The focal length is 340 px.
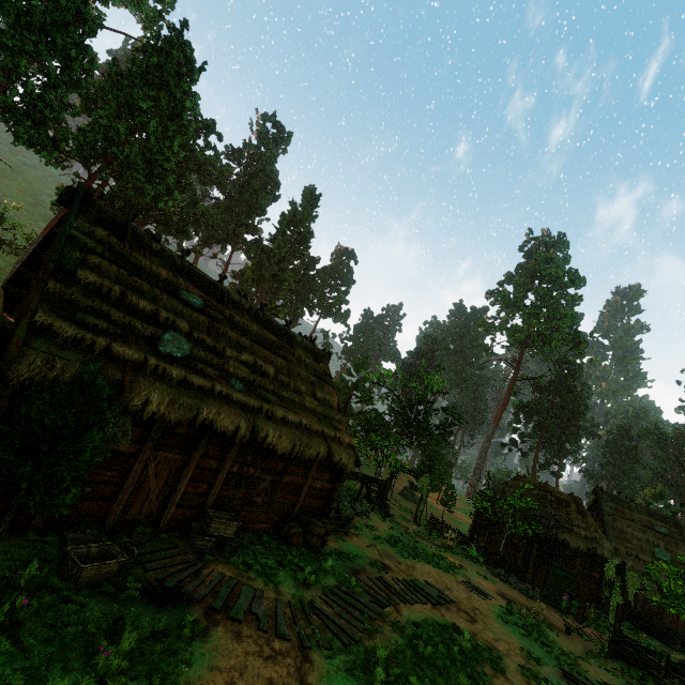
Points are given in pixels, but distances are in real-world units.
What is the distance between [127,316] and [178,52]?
35.0 meters

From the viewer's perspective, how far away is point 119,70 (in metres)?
31.4

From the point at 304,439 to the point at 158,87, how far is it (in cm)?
3576

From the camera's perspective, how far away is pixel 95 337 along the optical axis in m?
7.80

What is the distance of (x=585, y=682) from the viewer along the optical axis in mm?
10672

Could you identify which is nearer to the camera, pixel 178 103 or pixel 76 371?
pixel 76 371

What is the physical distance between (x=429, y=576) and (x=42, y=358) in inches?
617

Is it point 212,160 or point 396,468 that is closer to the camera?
point 396,468

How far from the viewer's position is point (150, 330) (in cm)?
930

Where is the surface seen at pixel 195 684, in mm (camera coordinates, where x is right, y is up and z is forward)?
(-2316, -5382, 5391)

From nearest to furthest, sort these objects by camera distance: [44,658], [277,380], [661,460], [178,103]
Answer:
[44,658]
[277,380]
[178,103]
[661,460]

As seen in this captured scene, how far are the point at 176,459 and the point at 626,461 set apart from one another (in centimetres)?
7341

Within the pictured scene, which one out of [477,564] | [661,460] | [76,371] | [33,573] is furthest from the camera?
[661,460]

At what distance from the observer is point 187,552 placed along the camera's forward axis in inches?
351

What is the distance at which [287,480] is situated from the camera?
41.9 ft

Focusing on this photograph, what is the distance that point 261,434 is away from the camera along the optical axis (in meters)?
11.1

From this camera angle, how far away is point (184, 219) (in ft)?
121

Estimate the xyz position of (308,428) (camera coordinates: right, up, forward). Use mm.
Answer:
(-1327, -3390, 13477)

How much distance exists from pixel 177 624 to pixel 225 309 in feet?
30.5

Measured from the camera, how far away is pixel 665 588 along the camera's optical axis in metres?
14.2

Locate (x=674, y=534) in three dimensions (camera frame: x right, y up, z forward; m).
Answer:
(24.67, -14.26, 25.42)

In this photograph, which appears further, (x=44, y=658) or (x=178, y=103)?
(x=178, y=103)

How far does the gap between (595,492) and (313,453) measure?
28479mm
